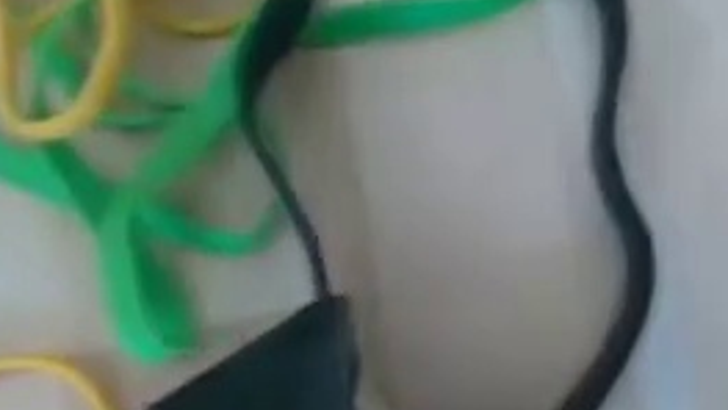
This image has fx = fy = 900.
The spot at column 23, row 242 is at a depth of 15.2 cm.
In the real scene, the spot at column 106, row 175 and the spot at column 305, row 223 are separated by 3.2 cm, point to point.
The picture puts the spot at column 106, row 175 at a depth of 14.9 cm.
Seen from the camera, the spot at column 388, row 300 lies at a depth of 14.5 cm.
